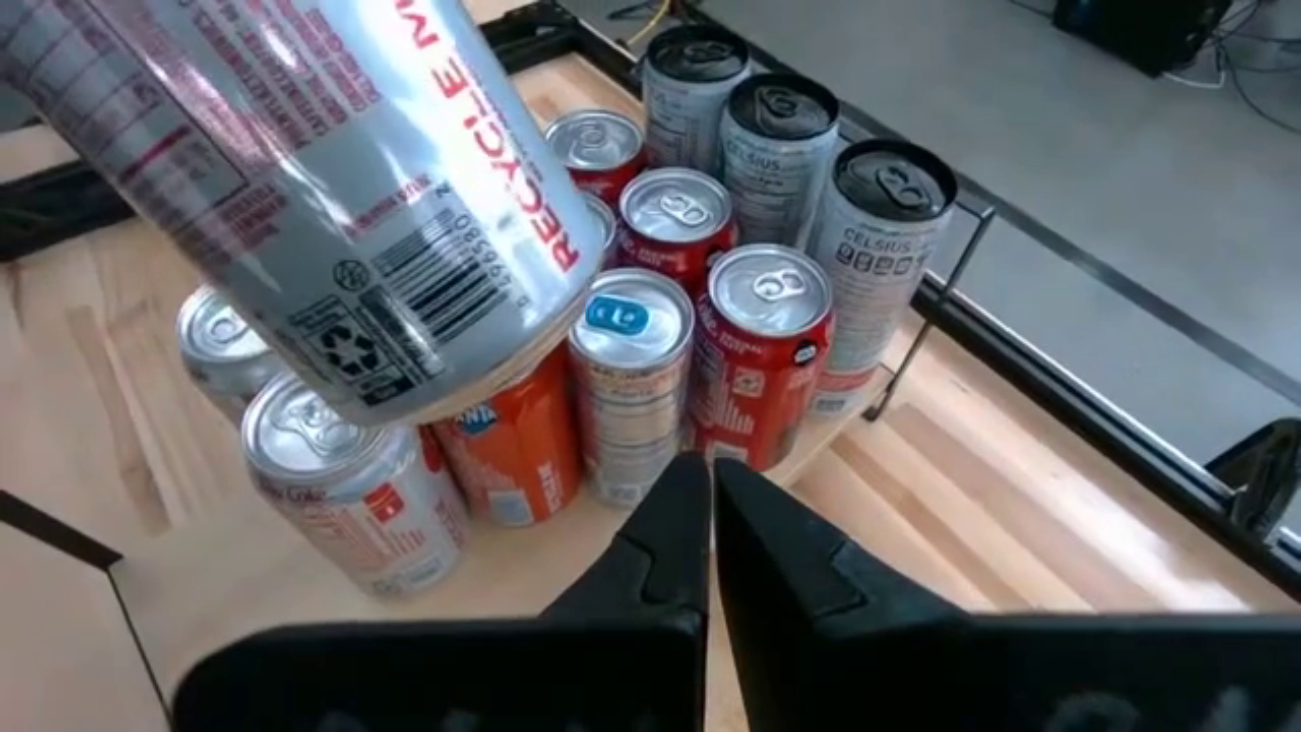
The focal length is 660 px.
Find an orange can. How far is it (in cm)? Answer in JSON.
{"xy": [509, 440], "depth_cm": 27.4}
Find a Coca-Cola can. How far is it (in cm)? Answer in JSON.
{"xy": [675, 204], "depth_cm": 32.3}
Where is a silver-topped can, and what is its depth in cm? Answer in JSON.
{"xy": [631, 334], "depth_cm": 26.2}
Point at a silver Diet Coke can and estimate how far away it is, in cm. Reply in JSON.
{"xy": [314, 133], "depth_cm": 9.8}
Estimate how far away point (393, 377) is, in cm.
11.9
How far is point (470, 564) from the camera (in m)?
0.339
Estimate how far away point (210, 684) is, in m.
0.034
